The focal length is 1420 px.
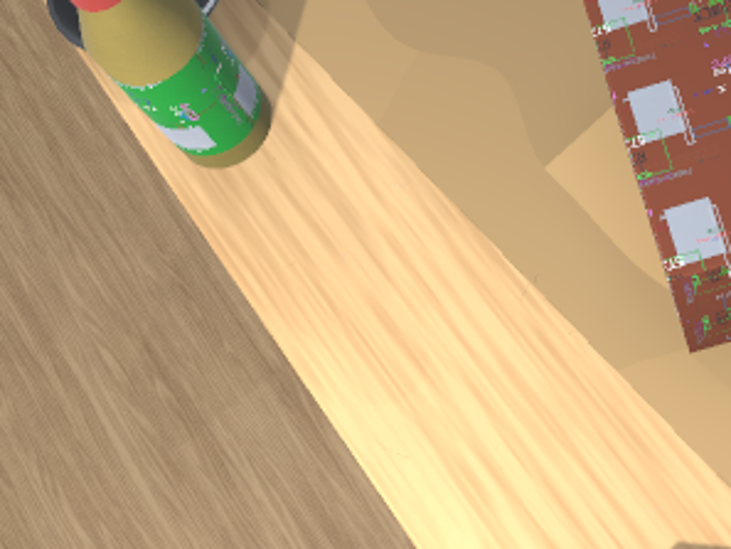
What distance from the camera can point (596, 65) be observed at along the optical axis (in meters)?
0.65

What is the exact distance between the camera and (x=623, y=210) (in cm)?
62.5

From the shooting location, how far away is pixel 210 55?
24.70 inches

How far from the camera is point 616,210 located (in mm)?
626

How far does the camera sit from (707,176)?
52.2 centimetres

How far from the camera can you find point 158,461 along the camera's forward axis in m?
1.37

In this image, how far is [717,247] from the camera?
0.51 m

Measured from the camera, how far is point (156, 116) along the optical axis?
649mm
